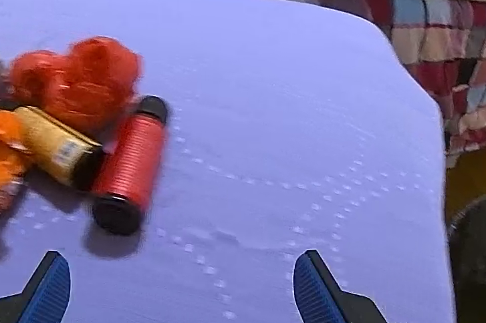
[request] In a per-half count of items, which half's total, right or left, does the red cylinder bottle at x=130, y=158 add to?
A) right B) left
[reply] B
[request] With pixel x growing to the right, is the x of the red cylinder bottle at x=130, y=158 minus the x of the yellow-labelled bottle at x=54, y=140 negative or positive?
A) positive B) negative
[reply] A
